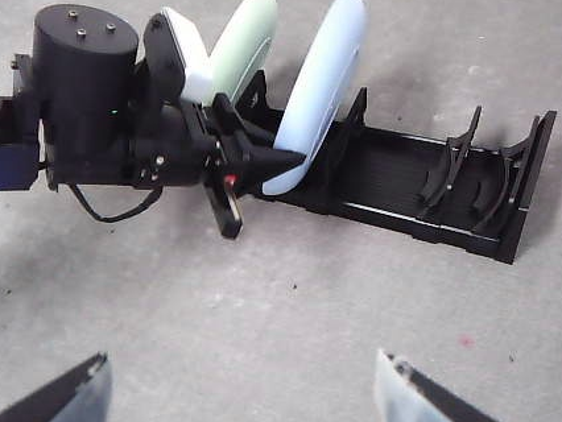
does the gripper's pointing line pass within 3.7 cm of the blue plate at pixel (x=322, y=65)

Nope.

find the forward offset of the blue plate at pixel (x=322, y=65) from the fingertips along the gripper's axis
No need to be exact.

38 cm.

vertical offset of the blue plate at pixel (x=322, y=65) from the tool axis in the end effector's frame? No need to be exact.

Up 4 cm.

